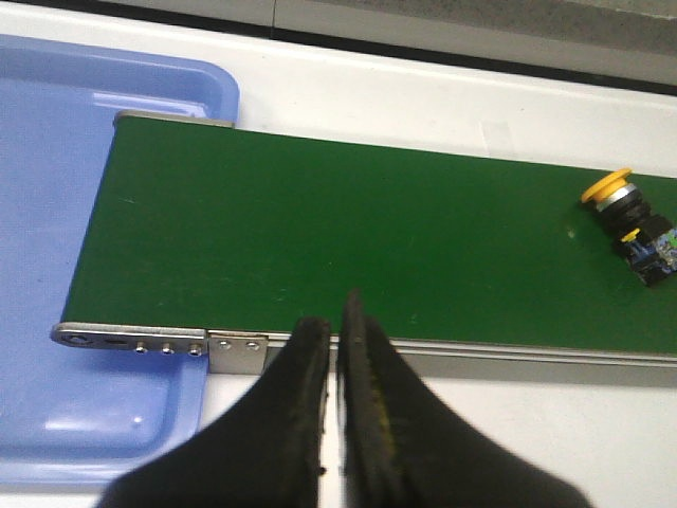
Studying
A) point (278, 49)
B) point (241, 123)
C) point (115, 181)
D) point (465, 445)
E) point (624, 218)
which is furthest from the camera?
point (278, 49)

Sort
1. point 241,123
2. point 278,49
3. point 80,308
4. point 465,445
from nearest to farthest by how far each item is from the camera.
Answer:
point 465,445, point 80,308, point 241,123, point 278,49

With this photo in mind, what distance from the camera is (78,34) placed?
46.8 centimetres

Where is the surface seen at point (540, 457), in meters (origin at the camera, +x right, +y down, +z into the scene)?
(0.132, 0.149, 0.344)

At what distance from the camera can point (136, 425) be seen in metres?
0.310

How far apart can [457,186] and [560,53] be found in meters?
0.259

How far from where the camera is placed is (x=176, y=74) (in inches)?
17.04

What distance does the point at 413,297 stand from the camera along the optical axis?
0.319m

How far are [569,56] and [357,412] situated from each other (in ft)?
1.812

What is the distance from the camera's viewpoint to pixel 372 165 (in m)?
0.368

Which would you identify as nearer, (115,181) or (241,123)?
(115,181)

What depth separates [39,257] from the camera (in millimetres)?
357

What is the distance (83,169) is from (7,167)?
52 mm

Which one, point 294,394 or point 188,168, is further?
point 188,168

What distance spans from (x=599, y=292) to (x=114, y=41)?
44.7 cm

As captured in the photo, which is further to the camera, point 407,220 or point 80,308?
point 407,220

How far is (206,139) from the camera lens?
0.355m

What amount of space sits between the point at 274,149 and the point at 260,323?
128 millimetres

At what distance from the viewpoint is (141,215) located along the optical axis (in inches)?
12.49

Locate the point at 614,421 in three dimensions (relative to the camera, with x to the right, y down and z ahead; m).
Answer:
(0.192, 0.134, 0.366)

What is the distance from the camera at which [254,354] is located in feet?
1.001

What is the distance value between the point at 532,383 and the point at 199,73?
0.354 m

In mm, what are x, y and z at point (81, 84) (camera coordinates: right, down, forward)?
(-213, -121, 432)
